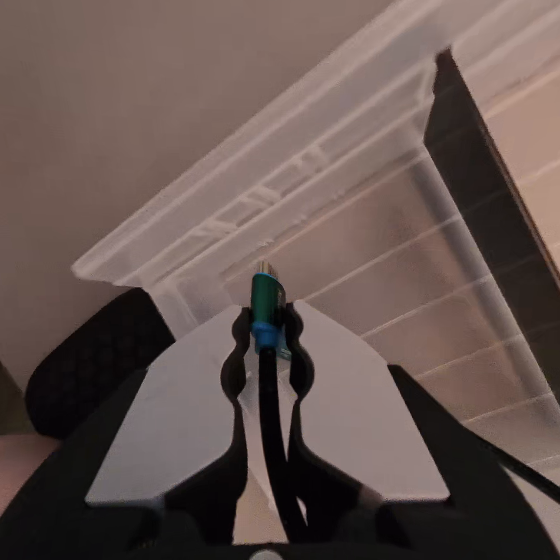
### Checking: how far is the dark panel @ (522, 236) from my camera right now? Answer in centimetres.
11.8 centimetres

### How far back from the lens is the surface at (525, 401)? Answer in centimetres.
18.2 centimetres

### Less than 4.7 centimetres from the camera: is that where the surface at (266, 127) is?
No

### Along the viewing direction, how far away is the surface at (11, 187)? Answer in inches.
10.3 inches

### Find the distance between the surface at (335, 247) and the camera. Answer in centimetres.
20.3 centimetres

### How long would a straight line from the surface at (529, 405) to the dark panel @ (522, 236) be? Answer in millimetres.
116 millimetres

